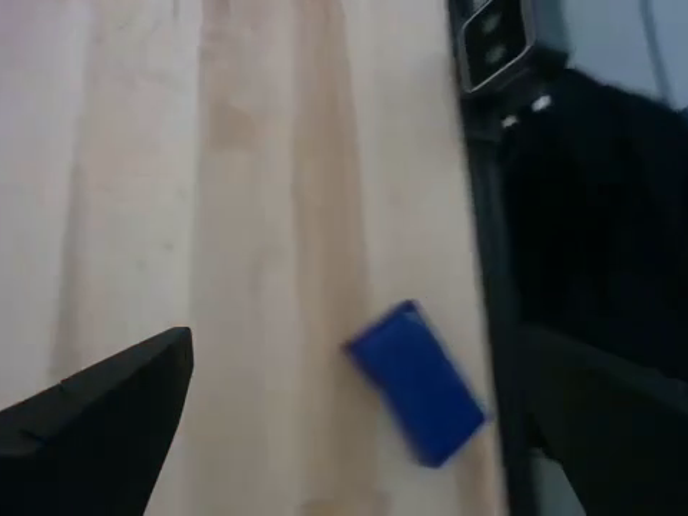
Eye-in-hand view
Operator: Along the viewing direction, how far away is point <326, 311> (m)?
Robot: About 0.200 m
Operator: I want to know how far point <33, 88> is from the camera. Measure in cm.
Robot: About 17.4 cm
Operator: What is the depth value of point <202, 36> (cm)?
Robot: About 21.0 cm
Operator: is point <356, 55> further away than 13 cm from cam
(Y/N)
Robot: Y
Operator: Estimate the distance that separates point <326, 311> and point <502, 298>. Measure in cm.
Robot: About 9.6 cm
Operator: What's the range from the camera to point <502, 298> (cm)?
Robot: About 23.9 cm
